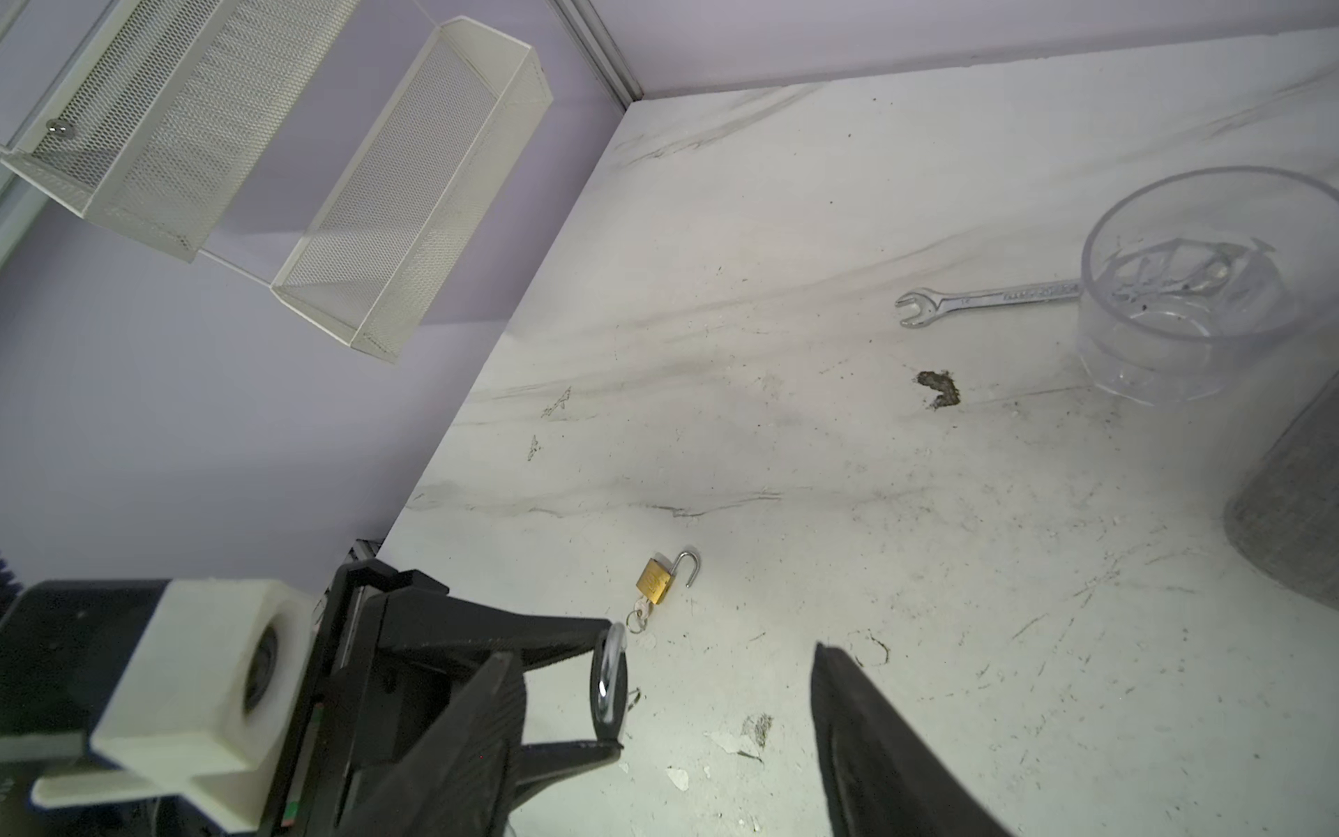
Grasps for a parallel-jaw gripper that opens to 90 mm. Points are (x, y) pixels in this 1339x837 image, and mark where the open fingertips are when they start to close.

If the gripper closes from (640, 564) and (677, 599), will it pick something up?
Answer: Yes

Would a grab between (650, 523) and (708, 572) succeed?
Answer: No

